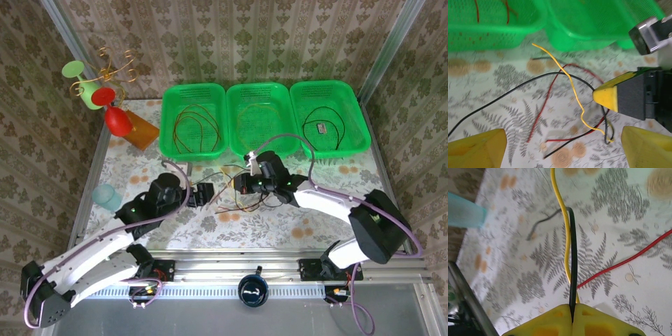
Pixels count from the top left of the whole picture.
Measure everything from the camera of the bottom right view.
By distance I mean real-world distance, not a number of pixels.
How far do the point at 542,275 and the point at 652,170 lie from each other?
19.9 cm

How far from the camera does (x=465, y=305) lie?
0.452m

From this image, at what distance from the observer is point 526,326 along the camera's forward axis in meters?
0.072

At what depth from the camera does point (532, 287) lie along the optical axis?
29.5 cm

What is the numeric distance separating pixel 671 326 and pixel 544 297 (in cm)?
16.8

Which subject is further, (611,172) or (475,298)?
(475,298)

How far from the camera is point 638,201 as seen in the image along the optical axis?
189 mm

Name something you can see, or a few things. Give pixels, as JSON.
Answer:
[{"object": "yellow cable", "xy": [561, 202]}, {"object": "black cable", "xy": [573, 258]}, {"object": "red cable", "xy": [644, 250]}]

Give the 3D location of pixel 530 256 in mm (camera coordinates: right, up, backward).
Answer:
(-50, -7, -311)

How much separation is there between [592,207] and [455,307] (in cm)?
45.1

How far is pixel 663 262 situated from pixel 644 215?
51mm

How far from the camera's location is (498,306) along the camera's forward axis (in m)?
0.360

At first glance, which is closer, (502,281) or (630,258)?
(630,258)

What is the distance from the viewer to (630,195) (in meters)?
0.196

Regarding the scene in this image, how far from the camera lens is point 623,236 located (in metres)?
0.196

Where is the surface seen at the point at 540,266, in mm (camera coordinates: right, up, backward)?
(-30, -23, -288)

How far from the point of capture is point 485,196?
492mm

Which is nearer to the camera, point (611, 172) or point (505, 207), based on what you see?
point (611, 172)
